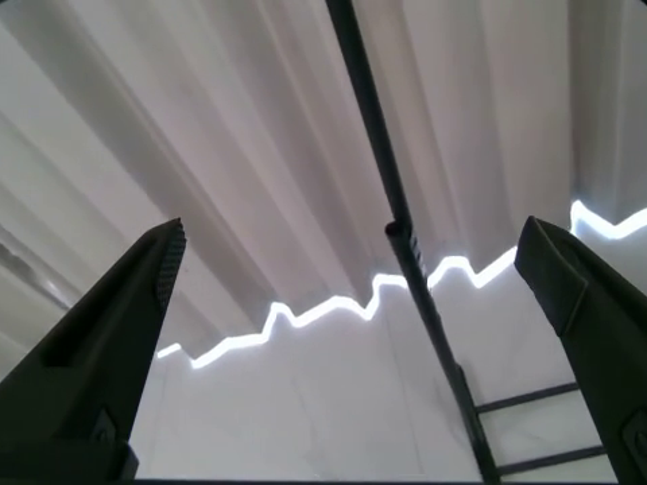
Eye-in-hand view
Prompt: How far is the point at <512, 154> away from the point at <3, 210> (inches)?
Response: Around 50 in.

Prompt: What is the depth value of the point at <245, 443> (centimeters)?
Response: Approximately 117 cm.

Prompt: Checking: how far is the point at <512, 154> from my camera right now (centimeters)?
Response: I'd estimate 110 cm.

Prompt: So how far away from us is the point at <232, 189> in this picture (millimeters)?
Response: Looks like 1126 mm.

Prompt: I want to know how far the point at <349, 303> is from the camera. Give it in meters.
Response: About 1.36 m from the camera.

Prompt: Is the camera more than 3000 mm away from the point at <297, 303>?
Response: no

